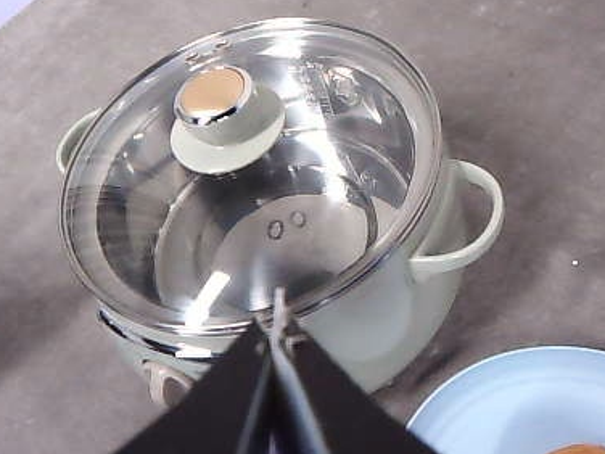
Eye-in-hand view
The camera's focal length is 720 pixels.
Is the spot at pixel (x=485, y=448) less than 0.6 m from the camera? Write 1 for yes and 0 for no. 1
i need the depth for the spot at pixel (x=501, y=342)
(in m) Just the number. 0.477
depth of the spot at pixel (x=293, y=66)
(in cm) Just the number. 48.5
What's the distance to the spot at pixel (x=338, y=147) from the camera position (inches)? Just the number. 20.4
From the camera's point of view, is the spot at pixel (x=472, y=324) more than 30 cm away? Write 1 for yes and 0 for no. 1
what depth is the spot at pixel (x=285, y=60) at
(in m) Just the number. 0.483
